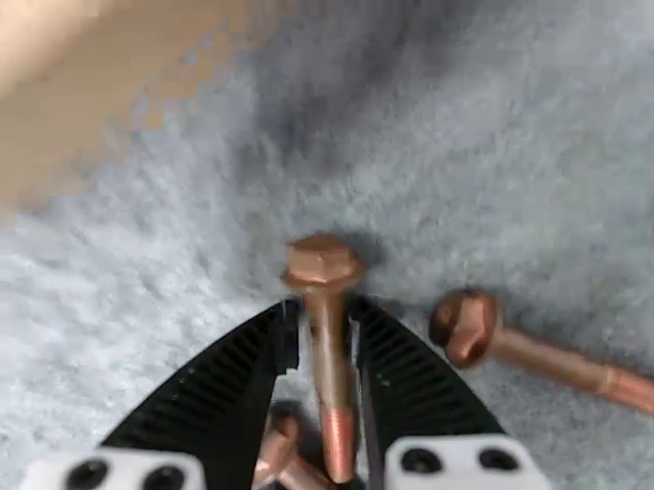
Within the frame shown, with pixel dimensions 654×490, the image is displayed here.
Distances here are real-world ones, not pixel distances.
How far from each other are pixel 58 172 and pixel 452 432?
0.353ft

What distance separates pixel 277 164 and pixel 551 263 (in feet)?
0.250

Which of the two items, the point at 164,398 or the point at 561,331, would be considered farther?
the point at 561,331

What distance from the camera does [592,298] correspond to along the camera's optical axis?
4.92 inches

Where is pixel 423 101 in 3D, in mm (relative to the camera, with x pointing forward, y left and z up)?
(112, -26, 33)

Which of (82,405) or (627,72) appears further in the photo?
(82,405)

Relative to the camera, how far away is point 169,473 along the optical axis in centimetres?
7.2

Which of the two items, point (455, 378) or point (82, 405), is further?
point (82, 405)

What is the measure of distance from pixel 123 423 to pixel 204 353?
24 mm

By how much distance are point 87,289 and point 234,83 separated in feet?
0.221

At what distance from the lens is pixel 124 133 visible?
11.4 cm

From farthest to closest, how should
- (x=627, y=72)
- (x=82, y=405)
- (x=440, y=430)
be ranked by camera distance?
(x=82, y=405) > (x=627, y=72) > (x=440, y=430)

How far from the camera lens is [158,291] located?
0.125 m

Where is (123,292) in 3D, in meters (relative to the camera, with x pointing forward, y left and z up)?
(0.125, 0.052, -0.015)

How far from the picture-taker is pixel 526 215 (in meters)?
0.119

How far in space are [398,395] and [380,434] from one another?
1.1 centimetres

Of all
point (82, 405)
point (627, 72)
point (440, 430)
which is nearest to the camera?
point (440, 430)

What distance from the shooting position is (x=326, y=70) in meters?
0.110

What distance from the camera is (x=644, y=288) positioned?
0.124 metres

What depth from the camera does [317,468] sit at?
142 millimetres

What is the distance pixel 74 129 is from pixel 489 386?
13.1 centimetres

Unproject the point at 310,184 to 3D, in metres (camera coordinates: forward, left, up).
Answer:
(0.118, 0.001, 0.014)

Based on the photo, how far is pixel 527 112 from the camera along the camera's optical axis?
0.369 feet
